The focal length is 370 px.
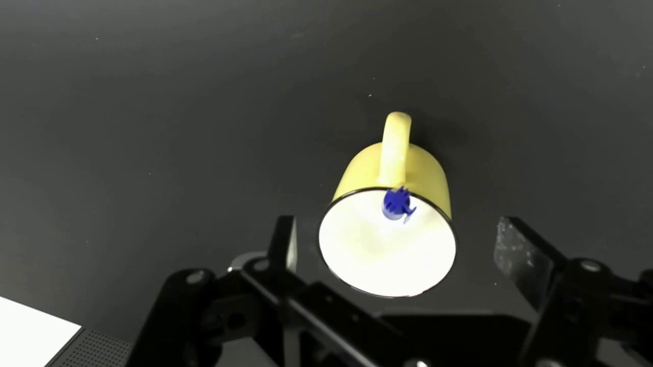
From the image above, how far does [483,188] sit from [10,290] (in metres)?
0.709

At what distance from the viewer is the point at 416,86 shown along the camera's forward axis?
28.6 centimetres

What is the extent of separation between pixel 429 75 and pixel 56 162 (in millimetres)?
405

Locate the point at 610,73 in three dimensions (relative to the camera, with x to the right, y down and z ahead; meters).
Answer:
(0.190, -0.076, 0.253)

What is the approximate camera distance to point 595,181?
29.3cm

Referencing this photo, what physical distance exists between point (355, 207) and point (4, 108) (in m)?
0.396

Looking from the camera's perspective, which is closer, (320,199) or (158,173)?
(320,199)

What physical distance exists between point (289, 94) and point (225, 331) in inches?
9.15

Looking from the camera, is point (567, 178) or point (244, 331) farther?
point (567, 178)

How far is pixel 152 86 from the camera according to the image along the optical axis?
33.8cm

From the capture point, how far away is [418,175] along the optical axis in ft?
0.866

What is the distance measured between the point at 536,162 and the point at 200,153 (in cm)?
29.8

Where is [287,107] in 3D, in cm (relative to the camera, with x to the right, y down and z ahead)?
(-3.5, -6.7, 31.9)

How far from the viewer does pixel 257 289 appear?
105 mm

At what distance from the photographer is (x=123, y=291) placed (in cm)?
52.2

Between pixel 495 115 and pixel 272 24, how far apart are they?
18.3 cm

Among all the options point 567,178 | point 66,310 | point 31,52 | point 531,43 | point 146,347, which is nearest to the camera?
point 146,347

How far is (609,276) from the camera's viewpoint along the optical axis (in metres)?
0.112

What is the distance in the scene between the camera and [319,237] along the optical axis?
0.880 ft

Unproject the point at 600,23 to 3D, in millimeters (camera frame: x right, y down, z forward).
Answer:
(174, -104, 240)

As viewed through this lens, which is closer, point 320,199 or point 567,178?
point 567,178

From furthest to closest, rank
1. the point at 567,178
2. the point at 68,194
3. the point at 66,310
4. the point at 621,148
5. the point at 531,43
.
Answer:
the point at 66,310
the point at 68,194
the point at 567,178
the point at 621,148
the point at 531,43

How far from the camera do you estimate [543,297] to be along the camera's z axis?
126mm
